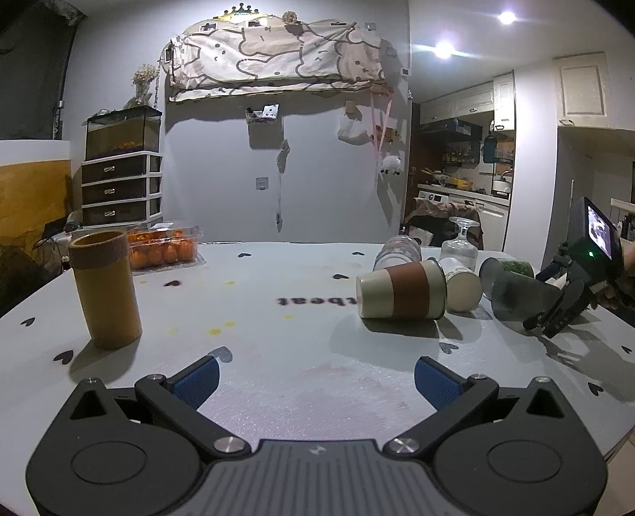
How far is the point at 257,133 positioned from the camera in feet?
3.718

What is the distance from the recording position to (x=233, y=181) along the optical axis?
3.951ft

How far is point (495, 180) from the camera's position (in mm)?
1962

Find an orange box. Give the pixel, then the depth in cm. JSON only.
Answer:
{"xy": [164, 248], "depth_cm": 52.8}

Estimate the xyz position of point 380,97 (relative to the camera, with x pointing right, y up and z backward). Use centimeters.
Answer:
(28.5, 86.5, -110.8)

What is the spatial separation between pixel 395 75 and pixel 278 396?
4.706 ft

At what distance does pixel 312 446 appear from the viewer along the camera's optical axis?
0.060 m

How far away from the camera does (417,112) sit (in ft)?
9.886

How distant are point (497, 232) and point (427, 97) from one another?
182.1 centimetres

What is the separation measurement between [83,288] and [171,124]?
117.0 centimetres

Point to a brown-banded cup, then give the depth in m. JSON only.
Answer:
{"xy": [401, 289], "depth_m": 0.341}

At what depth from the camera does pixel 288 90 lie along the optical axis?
1045 millimetres

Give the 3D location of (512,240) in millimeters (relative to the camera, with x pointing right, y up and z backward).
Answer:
(1421, 361, -1796)

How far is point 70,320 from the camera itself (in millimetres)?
307

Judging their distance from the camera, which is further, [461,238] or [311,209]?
[311,209]

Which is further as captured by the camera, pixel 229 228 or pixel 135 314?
pixel 229 228

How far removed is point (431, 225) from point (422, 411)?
128.9 centimetres

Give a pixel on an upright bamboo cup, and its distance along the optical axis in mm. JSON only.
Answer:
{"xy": [105, 283], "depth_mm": 244}

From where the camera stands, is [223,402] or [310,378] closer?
[223,402]

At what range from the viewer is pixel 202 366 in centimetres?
11.9
